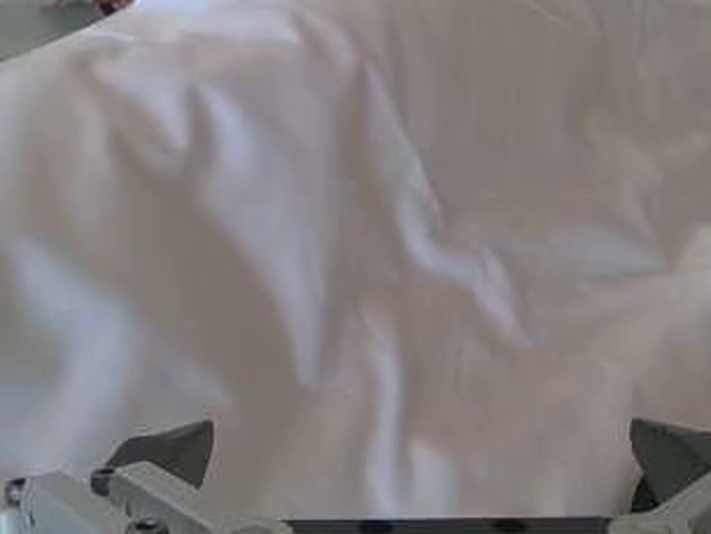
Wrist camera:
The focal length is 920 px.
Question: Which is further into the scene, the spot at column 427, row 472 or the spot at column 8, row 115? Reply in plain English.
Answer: The spot at column 427, row 472 is the farther one.

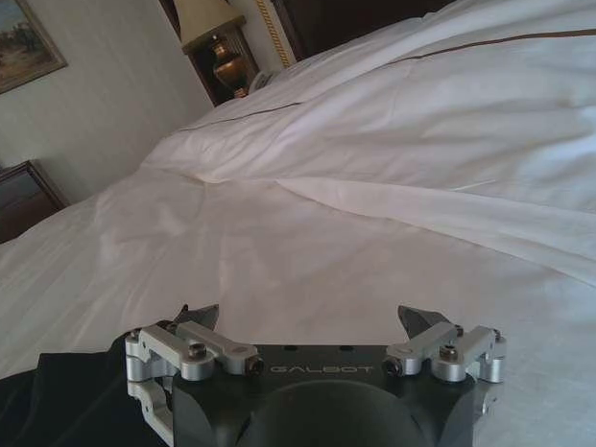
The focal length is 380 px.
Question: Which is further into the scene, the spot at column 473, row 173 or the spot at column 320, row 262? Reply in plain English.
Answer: The spot at column 320, row 262 is the farther one.

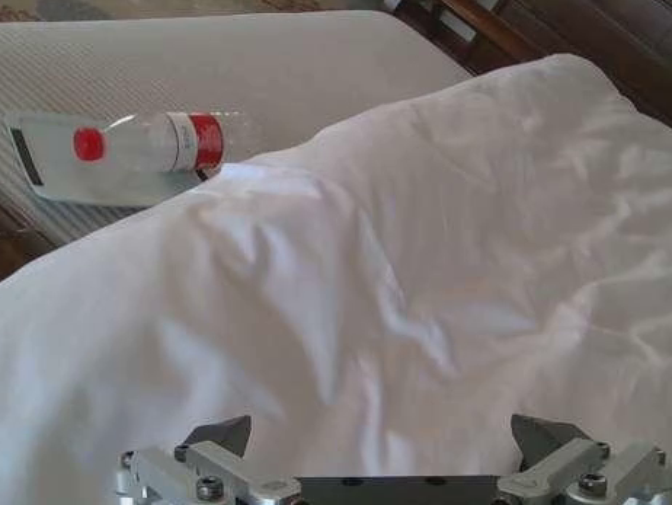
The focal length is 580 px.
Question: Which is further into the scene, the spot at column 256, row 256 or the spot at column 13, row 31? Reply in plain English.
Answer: The spot at column 13, row 31 is the farther one.

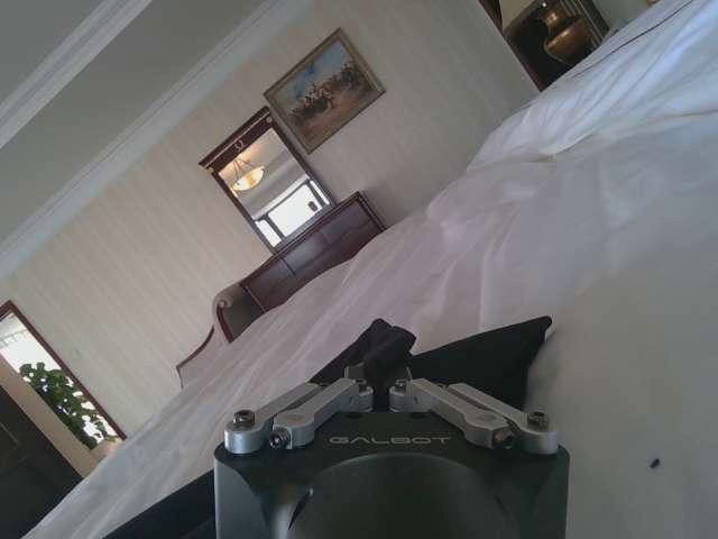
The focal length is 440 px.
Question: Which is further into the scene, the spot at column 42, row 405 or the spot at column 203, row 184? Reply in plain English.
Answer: The spot at column 42, row 405 is the farther one.

